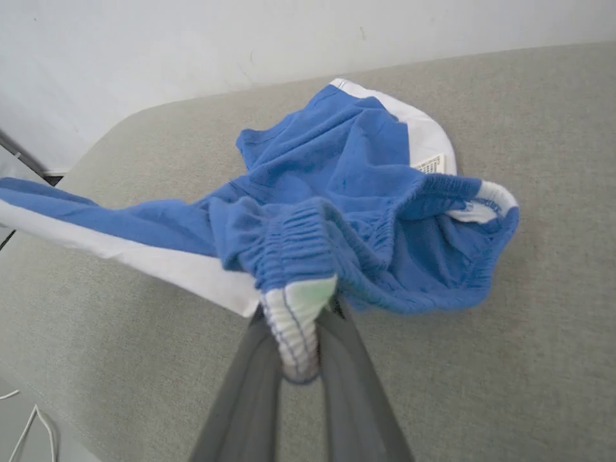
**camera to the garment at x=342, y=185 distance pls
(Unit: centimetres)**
23.8cm.

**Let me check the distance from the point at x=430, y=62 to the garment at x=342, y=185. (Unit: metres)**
0.245m.

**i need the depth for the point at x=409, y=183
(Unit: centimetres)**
20.3cm.

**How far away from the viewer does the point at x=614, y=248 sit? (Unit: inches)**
6.9in.

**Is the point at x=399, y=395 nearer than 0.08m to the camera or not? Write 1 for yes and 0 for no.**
0

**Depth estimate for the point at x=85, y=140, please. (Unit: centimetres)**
111.7cm.

